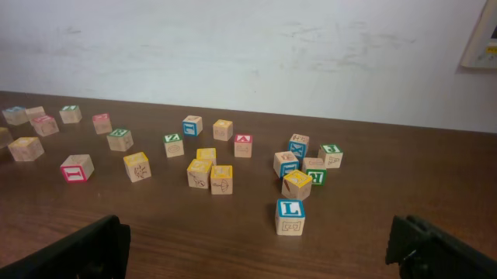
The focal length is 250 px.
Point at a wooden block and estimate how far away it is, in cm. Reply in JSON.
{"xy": [26, 148], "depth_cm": 41.6}
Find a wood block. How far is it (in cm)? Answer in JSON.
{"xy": [137, 165], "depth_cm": 37.7}
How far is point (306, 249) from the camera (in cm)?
28.8
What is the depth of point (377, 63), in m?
0.533
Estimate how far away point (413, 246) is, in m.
0.074
